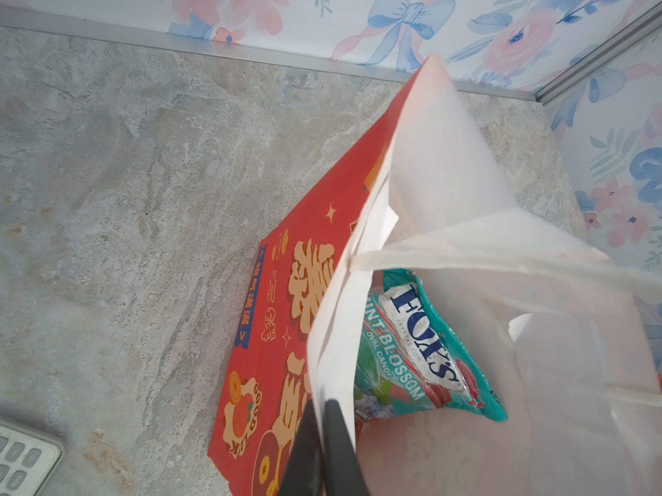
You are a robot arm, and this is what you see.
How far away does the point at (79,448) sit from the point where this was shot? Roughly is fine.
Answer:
222 millimeters
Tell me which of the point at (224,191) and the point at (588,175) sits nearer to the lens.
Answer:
The point at (224,191)
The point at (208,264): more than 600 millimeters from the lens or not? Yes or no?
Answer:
No
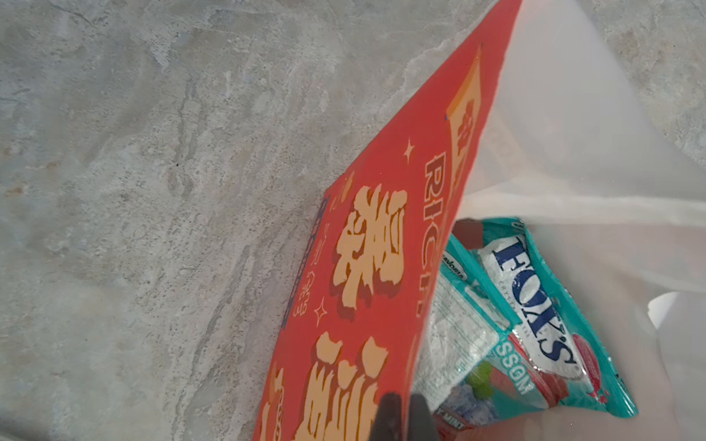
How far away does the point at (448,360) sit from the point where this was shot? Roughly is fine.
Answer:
209 millimeters
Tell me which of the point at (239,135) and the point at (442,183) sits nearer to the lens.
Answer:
The point at (442,183)
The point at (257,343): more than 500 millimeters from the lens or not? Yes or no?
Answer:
No
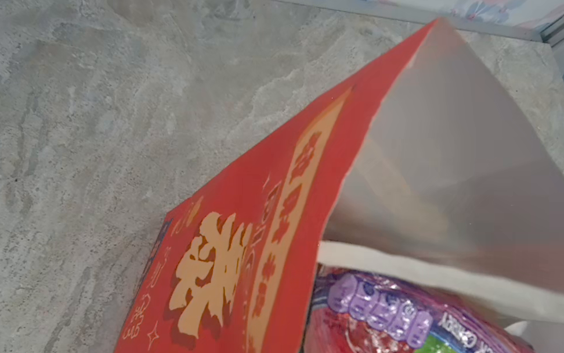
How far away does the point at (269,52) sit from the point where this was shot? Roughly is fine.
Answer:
456 millimeters
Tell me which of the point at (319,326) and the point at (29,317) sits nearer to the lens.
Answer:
The point at (319,326)
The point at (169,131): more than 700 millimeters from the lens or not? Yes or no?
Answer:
No
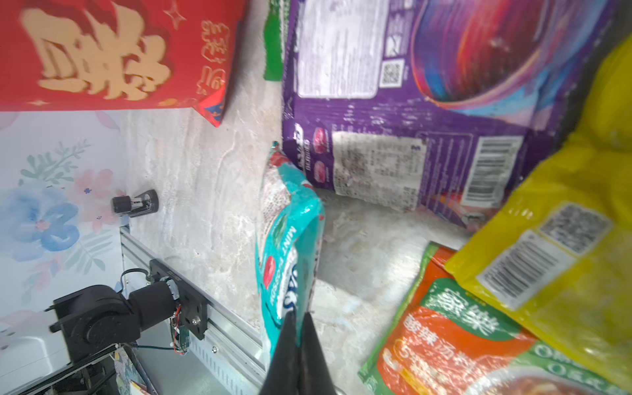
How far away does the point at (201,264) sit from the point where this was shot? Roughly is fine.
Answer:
346 millimeters
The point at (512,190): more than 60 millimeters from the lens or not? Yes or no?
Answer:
Yes
